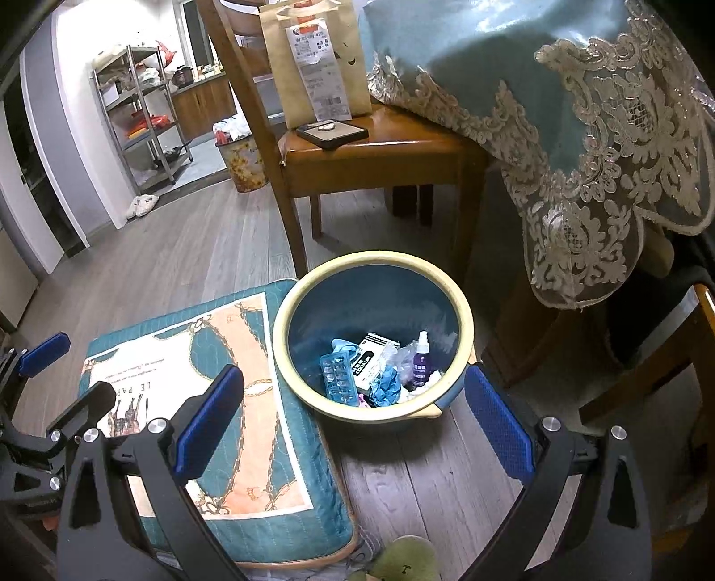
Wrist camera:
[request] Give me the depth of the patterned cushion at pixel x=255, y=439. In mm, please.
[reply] about 284 mm
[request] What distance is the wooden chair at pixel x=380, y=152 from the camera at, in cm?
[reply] about 38 cm
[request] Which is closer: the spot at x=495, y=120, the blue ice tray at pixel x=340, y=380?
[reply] the spot at x=495, y=120
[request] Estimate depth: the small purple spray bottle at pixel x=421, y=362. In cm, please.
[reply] about 46 cm
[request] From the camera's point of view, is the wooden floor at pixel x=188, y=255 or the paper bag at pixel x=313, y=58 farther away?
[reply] the wooden floor
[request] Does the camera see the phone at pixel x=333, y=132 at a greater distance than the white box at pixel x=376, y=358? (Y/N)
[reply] N
